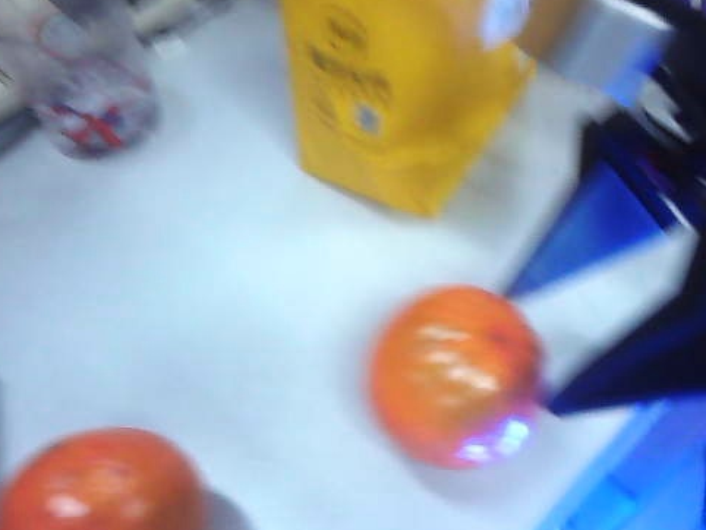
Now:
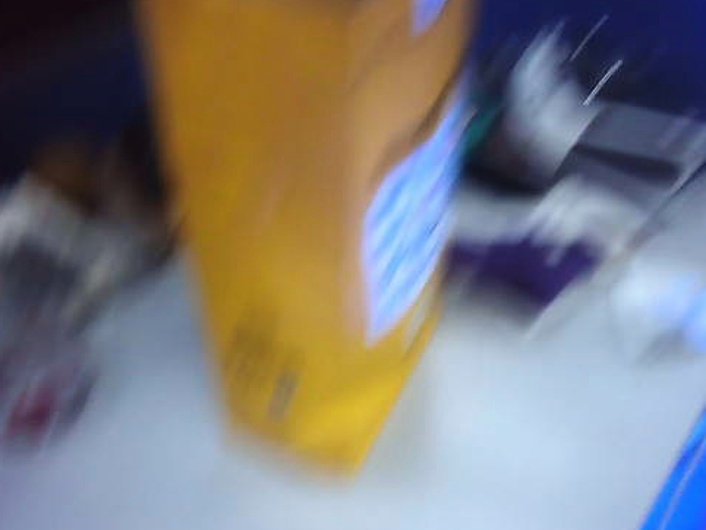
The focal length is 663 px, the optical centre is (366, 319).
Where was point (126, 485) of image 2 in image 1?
[195, 209]
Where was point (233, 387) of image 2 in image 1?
[310, 104]
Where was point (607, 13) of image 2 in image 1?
out of view
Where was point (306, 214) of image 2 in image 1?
out of view
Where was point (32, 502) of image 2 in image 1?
[102, 217]
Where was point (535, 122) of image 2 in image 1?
out of view
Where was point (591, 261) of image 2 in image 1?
out of view
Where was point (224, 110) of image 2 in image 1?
out of view
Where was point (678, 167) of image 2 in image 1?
out of view
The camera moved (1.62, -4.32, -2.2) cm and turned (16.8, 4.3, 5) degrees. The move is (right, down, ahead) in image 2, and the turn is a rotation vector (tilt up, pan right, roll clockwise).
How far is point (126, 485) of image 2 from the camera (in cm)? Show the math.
Same point in image 1: (195, 209)
Lens distortion: small
With the camera's turn undone = (195, 209) rotated by (-16.8, -4.3, -5) degrees = (140, 422)
Shift in y = 422 - 485 = -63 px
Pixels from centre = 422 - 319 = 103 px
Depth = (focal length * move down - pixels from centre * move ahead) / shift = (663 * (-4.32) - 103 * (-2.2)) / (-63) = (-2864.16 - (-226.6)) / (-63) = -2637.56 / (-63) = 41.9 cm
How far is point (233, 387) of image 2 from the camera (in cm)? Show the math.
Same point in image 1: (310, 104)
Lens distortion: small
With the camera's turn undone = (310, 104) rotated by (-16.8, -4.3, -5) degrees = (254, 312)
Shift in y = 312 - 387 = -75 px
Pixels from centre = 312 - 319 = -7 px
Depth = (focal length * move down - pixels from centre * move ahead) / shift = (663 * (-4.32) - (-7) * (-2.2)) / (-75) = (-2864.16 - 15.4) / (-75) = -2879.56 / (-75) = 38.4 cm
